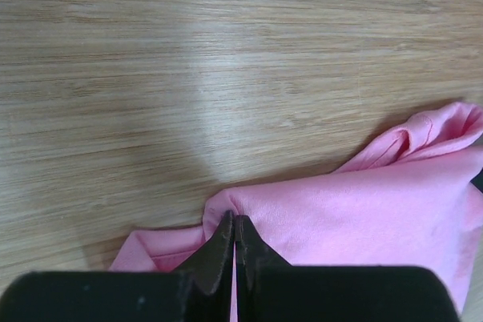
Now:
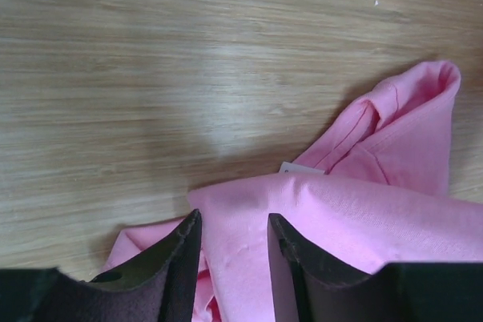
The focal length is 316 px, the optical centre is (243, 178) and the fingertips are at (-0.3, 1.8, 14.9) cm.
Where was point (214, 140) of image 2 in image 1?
[217, 161]
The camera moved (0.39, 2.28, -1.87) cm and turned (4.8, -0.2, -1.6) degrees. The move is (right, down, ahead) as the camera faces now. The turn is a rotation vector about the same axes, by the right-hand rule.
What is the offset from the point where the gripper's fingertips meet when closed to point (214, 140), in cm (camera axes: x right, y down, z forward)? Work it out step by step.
Match in image 1: (217, 161)
Lens distortion: small
With the camera's turn undone = (217, 161) rotated by (-4.8, 0.2, 1.6) degrees = (218, 187)
Disparity in y = 187 - 140 = 47 px
Pixels from centre = 187 - 178 = 9 px
Depth = (focal length * move down - pixels from centre * move ahead) / disparity = (316 * 2.28 - 9 * (-1.87)) / 47 = (720.48 - (-16.83)) / 47 = 737.31 / 47 = 15.7 cm
Right of the camera = (x - centre x) * depth / focal length = (214 - 243) * 15.7 / 316 = -1.4 cm
Down from the camera = (y - centre y) * depth / focal length = (140 - 178) * 15.7 / 316 = -1.9 cm
Offset = (right, down, depth) - fingertips = (-1.4, -1.9, 15.7) - (-0.3, 1.8, 14.9) = (-1.1, -3.7, 0.8) cm
Between the fingers? no
